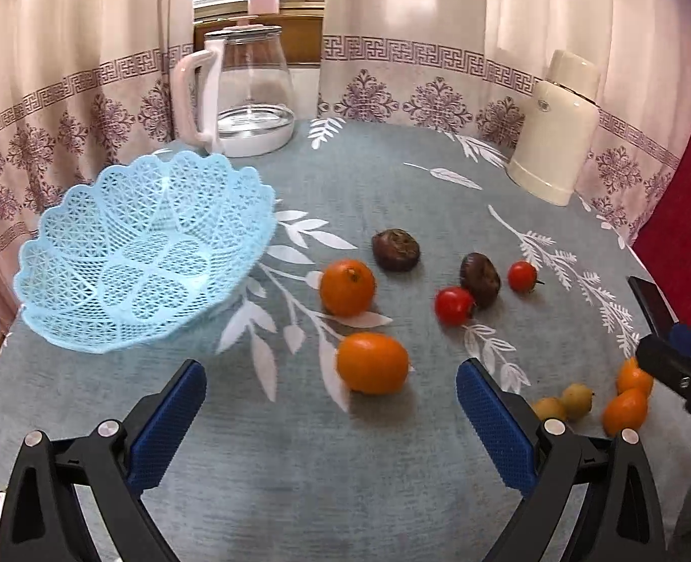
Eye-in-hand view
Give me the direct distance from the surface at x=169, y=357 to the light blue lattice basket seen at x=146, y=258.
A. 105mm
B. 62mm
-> A. 105mm
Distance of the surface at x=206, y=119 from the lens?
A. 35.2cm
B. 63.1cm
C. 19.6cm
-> A. 35.2cm
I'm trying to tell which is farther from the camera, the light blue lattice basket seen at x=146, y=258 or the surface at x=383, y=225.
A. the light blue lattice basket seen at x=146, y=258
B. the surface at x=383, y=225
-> B. the surface at x=383, y=225
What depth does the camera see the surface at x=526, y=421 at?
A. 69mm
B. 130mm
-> A. 69mm
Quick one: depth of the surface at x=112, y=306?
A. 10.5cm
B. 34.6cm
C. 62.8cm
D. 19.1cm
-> D. 19.1cm
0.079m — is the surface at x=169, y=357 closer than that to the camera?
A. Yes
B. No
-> B. No
